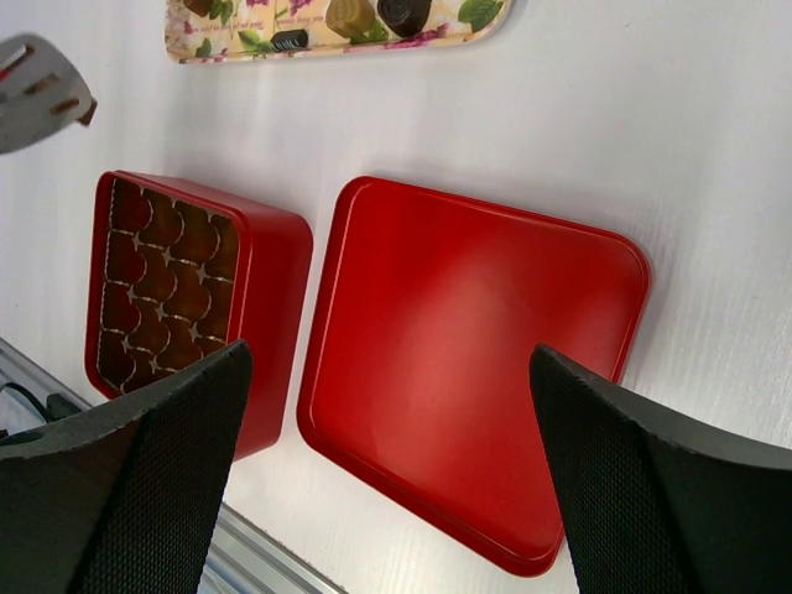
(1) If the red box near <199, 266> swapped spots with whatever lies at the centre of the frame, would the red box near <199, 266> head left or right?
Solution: right
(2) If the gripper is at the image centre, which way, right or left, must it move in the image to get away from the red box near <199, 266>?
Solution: right
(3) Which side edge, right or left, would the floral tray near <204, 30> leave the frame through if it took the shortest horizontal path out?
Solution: left
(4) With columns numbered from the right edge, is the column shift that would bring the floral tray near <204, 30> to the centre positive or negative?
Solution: negative
